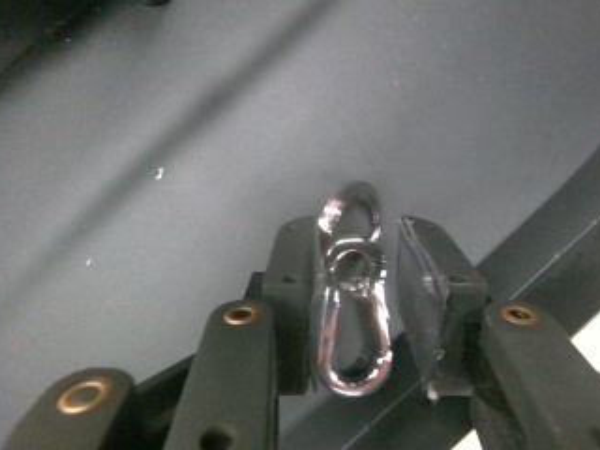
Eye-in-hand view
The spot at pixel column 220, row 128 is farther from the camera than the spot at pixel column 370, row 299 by 2.6cm.
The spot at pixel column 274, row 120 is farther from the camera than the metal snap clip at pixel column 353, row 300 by 2.7cm.
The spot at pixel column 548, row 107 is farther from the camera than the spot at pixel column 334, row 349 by 2.7cm.
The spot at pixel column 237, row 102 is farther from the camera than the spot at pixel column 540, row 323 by 5.4cm.
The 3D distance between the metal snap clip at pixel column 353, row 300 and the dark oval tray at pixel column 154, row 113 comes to 7.9cm.
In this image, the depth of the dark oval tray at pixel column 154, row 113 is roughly 12.0cm.
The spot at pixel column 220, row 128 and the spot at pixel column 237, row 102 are 0.9cm apart.
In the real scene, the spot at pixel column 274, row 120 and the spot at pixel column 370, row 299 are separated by 6.0cm, point to point.
